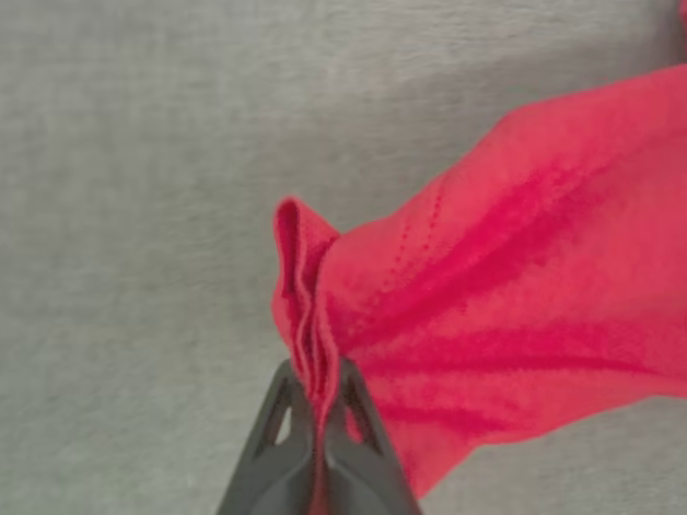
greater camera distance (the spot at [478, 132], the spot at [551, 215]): The spot at [478, 132]
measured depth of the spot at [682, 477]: 8.4 inches
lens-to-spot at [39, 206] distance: 7.0 inches
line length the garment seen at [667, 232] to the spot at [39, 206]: 7.8 inches
